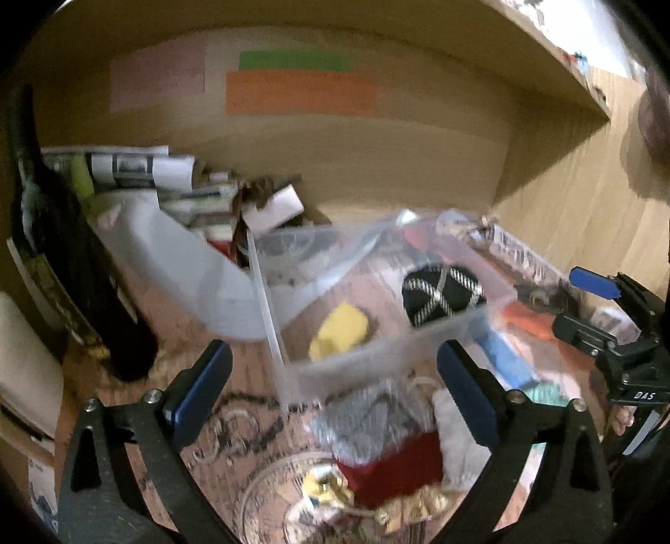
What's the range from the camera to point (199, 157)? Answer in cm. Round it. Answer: About 29 centimetres from the camera.
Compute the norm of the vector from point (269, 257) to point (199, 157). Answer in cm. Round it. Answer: My estimate is 17 centimetres.
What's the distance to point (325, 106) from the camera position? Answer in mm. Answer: That's 294 millimetres.
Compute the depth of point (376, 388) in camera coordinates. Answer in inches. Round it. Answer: About 7 inches from the camera.
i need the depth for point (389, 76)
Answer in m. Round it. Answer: Close to 0.28 metres.
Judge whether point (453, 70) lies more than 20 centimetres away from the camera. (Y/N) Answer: Y
